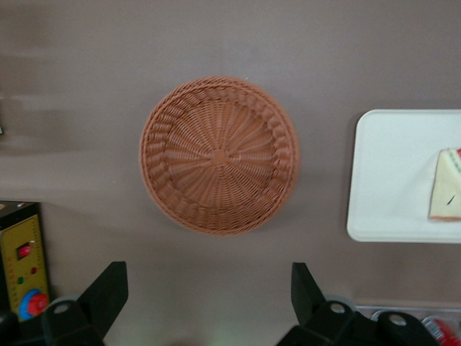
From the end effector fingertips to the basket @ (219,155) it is 39.7 cm.
